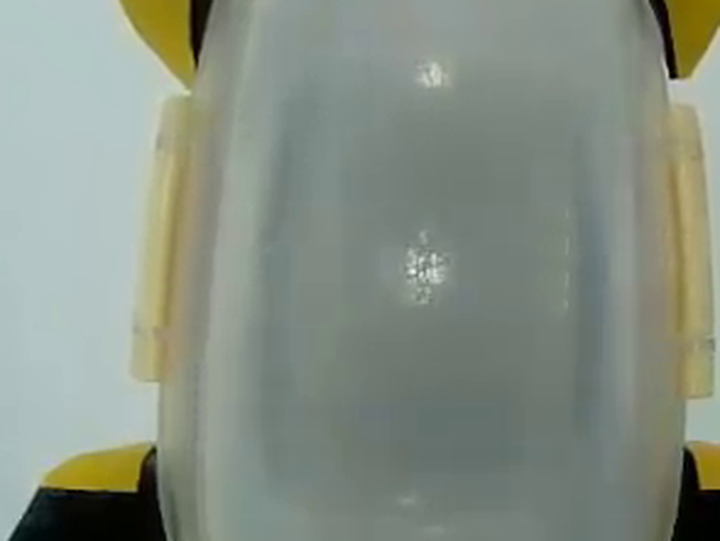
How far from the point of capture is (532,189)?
13.9 cm

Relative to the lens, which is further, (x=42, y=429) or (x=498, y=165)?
(x=42, y=429)

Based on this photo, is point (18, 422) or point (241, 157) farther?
point (18, 422)

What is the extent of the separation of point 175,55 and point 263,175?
0.04 metres

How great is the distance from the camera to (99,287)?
18.8 cm

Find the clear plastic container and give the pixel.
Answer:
(424, 280)

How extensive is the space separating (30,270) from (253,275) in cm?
12.7

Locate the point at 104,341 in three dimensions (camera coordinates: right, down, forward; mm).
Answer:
(-101, 30, 185)

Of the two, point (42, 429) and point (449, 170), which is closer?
point (449, 170)

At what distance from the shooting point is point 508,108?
14.0 cm

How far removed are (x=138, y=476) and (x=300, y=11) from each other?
0.13m

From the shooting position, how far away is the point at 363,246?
144mm

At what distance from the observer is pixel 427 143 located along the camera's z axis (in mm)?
144

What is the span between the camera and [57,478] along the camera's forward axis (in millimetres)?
87

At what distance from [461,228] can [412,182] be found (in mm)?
19

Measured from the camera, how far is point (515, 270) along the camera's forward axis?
5.48 inches

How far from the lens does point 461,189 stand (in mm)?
142

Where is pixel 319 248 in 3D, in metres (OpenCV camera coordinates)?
(-0.011, -0.006, 0.145)
